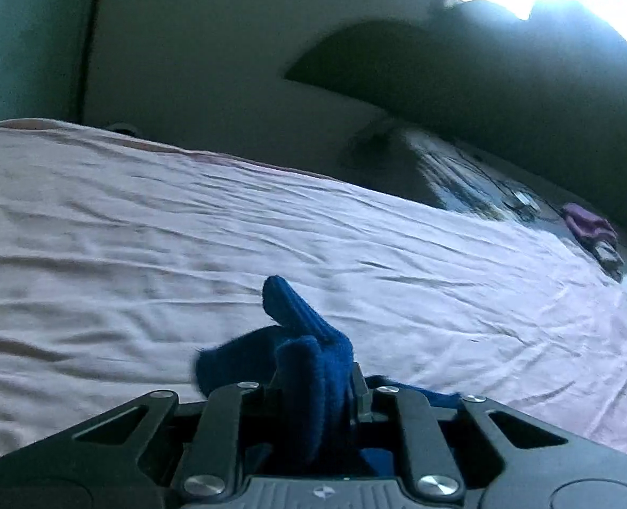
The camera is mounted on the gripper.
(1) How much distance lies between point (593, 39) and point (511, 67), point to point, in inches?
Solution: Best guess: 17.5 inches.
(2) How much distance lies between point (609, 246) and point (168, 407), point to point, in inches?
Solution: Best guess: 51.6 inches.
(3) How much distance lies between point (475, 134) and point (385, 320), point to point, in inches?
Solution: Best guess: 48.7 inches.
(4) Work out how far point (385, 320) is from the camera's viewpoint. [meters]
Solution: 0.394 meters, roughly.
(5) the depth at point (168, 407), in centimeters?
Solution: Maybe 8.3 centimeters.
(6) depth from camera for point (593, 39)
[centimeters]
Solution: 112.8 centimeters from the camera.
